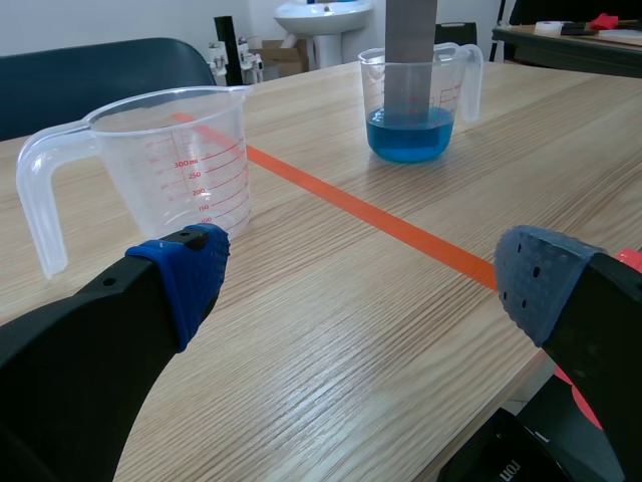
(1) what is distance of the spot at 128,461 to the camera
Reply in plain English.
Solution: Looks like 5.7 in.
(2) what is distance of the spot at 616,29 to the camera
Reply in plain English.
Solution: Looks like 34.0 in.
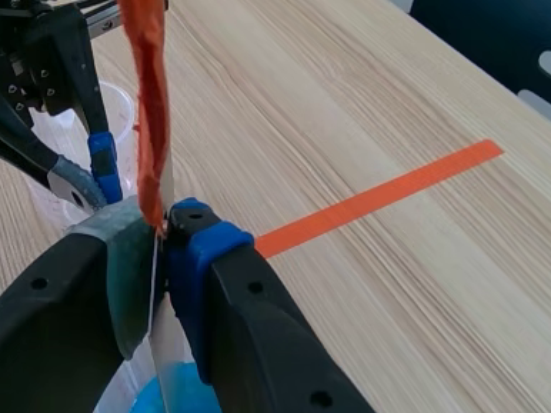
(3) what is distance of the spot at 266,320 to the camera
Reply in plain English.
Solution: Looks like 3.2 in.
(4) what is distance of the spot at 67,300 to the camera
Reply in plain English.
Solution: Looks like 3.3 in.
